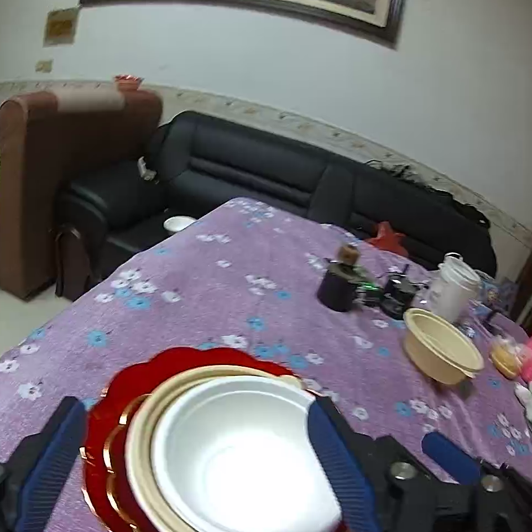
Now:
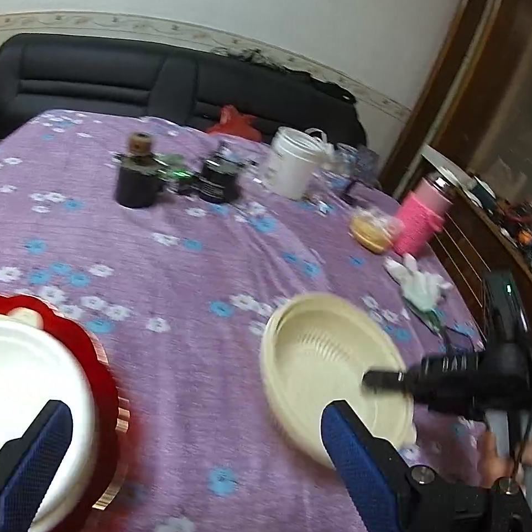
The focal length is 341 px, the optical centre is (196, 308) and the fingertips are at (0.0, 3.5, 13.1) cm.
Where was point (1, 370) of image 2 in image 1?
[263, 424]
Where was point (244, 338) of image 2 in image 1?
[418, 435]
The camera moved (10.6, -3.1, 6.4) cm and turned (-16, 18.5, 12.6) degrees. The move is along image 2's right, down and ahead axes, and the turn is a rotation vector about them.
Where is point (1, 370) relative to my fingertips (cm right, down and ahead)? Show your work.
Match in image 1: (263, 424)
Lens distortion: too large to triangulate
Estimated depth ≈ 19.5 cm
Right of the camera ≈ -12.8 cm
Down from the camera ≈ 4.0 cm
From the fingertips = (right, down, depth) − fingertips = (-12.8, 4.0, 19.5) − (0.0, 3.5, 13.1) = (-12.8, 0.5, 6.4) cm
Between the fingers? no
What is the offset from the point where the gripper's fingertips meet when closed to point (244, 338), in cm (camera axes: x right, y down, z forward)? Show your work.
Match in image 1: (418, 435)
Lens distortion: too large to triangulate
Estimated depth ≈ 32.8 cm
Right of the camera = (x − centre x) × depth ÷ focal length = (244 − 196) × 32.8 ÷ 341 = 4.6 cm
Down from the camera = (y − centre y) × depth ÷ focal length = (338 − 308) × 32.8 ÷ 341 = 2.9 cm
From the fingertips = (right, down, depth) − fingertips = (4.6, 2.9, 32.8) − (0.0, 3.5, 13.1) = (4.6, -0.6, 19.7) cm
Between the fingers? no
